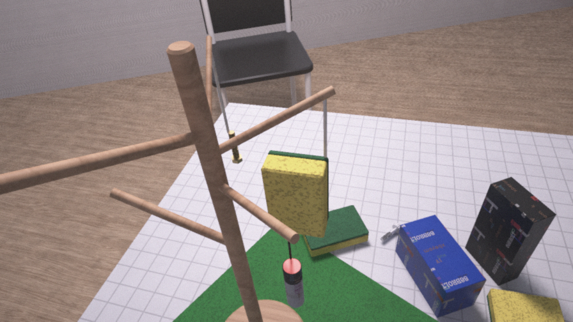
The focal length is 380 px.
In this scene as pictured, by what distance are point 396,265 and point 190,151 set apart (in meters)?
1.492

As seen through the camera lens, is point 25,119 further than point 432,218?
Yes

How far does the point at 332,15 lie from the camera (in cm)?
262.3

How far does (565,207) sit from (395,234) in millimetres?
339

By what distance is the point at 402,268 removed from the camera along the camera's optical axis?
2.184 ft

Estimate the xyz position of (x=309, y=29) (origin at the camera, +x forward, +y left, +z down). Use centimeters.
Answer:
(265.7, -15.9, -92.2)

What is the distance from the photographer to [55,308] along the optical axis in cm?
135.3

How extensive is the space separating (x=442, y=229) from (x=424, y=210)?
13.2 centimetres

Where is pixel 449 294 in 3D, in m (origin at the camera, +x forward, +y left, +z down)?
(0.551, -0.238, 0.195)

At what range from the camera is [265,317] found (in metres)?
0.602

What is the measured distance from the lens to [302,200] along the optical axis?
38.5cm

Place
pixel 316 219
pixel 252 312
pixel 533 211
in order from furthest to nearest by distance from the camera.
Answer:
pixel 533 211
pixel 252 312
pixel 316 219

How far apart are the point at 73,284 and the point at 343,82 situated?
1776mm

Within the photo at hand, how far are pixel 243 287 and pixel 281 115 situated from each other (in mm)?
231

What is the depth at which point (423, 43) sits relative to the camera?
8.806 feet

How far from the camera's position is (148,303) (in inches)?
25.63

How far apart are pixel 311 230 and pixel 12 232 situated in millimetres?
1739

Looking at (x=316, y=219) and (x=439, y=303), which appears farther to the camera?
(x=439, y=303)

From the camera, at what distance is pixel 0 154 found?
6.797 feet

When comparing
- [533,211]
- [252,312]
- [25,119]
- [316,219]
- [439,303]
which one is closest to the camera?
[316,219]

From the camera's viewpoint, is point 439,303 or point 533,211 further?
point 439,303

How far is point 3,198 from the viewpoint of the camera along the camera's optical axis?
5.925 ft

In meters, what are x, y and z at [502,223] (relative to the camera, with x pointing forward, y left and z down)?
(0.576, -0.328, 0.095)
